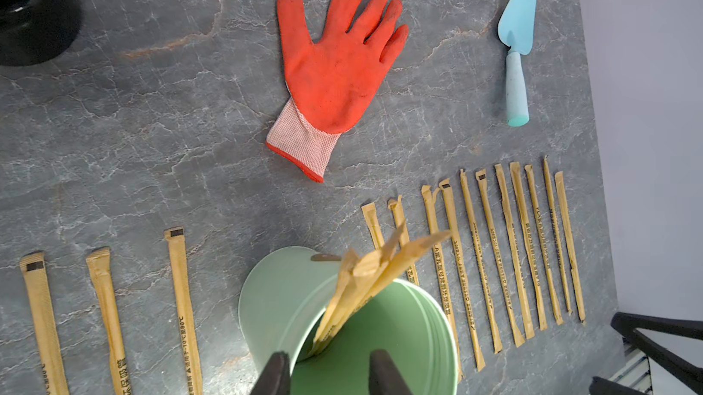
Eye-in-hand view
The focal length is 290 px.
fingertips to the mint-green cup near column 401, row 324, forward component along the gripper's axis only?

8.6 cm

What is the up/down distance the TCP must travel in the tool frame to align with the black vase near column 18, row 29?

9.8 cm up

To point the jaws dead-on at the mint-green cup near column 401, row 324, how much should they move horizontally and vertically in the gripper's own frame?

5.6 cm right, 7.7 cm down

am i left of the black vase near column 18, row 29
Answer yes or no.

no

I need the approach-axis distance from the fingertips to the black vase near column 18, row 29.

14.9 cm

